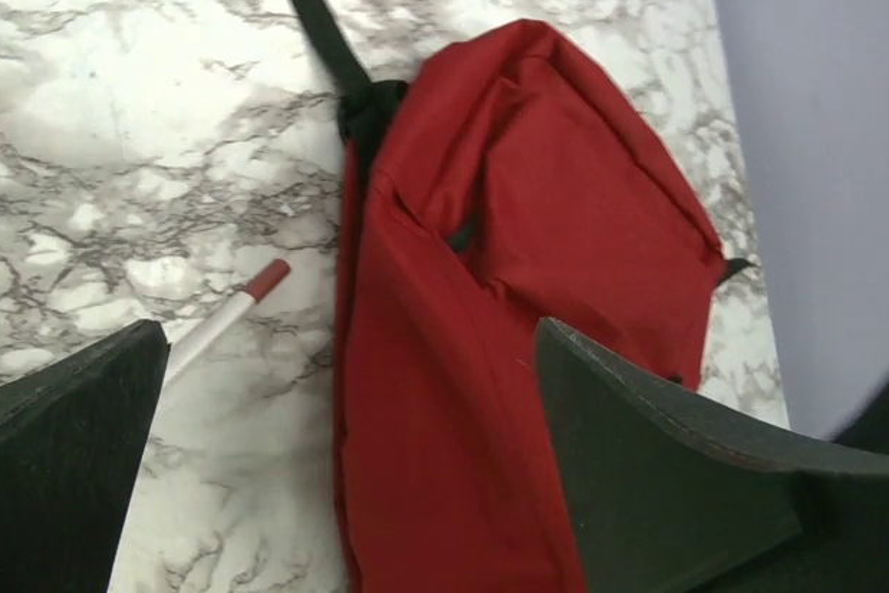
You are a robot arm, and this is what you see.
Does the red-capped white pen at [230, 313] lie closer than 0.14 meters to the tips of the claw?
no
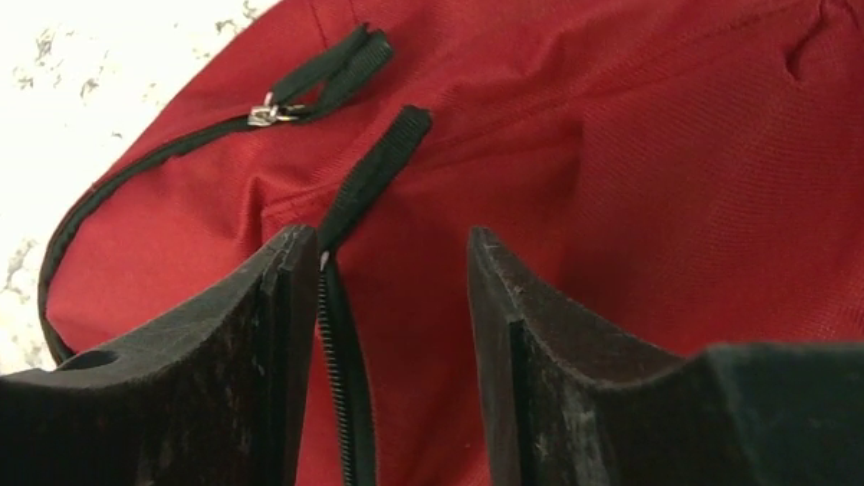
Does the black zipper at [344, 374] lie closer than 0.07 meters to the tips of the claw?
yes
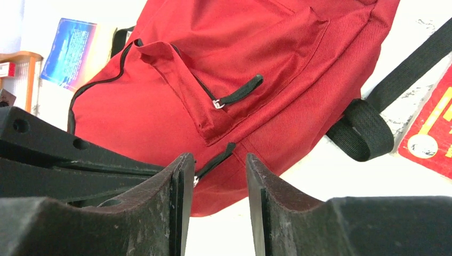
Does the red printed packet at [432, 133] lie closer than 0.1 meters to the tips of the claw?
no
